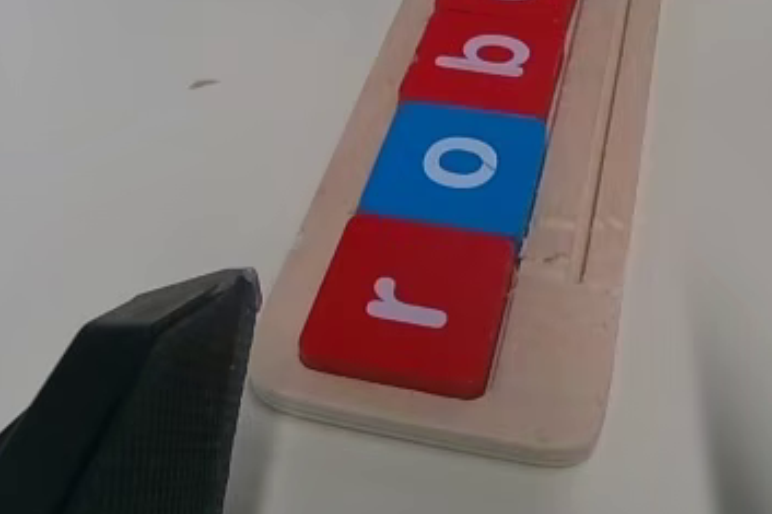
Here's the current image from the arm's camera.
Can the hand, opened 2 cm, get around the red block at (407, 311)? no
